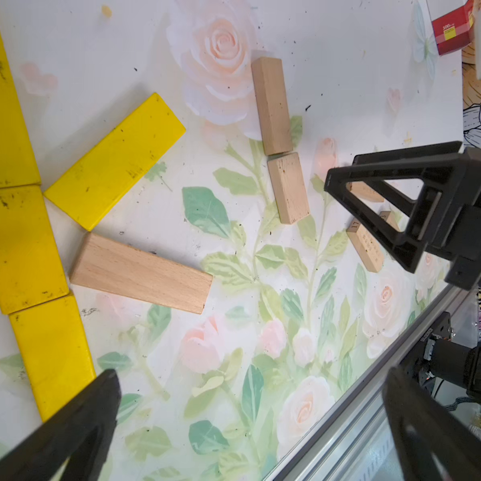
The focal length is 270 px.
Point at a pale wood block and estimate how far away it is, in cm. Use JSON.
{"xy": [112, 267], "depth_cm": 16.7}
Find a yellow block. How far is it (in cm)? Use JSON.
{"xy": [93, 184], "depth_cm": 15.8}
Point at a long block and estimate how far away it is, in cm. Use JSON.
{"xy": [8, 213], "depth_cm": 13.7}
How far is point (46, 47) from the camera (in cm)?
15.3
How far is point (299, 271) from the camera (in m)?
0.29
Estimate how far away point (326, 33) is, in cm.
29.4
